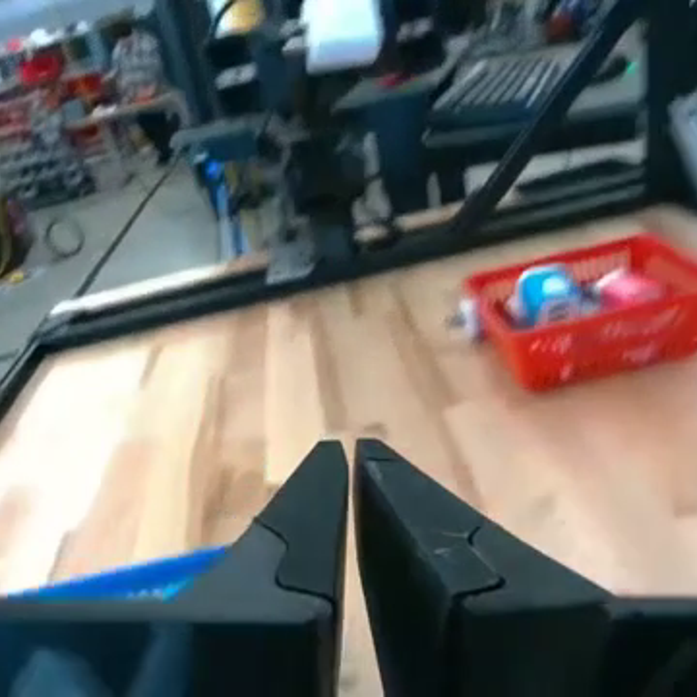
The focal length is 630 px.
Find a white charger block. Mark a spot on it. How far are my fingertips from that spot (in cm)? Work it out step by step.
Where the fingertips would meet: at (350, 463), depth ≈ 11.0 cm
White charger block: at (345, 30), depth ≈ 40.2 cm
Forward = object depth - fingertip depth = 40.2 - 11.0 = 29.2 cm
Right of the fingertips ≈ 2.4 cm
Down from the fingertips ≈ -22.8 cm
Total distance = √(forward² + right² + down²) = √(29.2² + 2.4² + (-22.8)²) = 37.1 cm
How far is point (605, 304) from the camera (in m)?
0.437
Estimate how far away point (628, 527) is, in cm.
32.5
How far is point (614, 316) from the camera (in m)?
0.410
